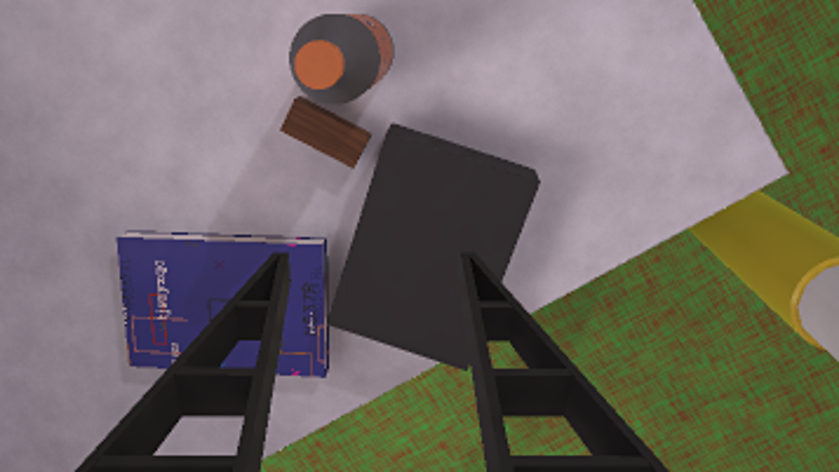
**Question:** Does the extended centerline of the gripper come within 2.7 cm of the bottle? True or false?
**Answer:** False.

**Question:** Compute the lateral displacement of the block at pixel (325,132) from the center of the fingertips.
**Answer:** 4.5 cm to the left.

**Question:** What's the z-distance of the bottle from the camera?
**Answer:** 44.3 cm.

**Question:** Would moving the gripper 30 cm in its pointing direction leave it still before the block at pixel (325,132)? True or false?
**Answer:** True.

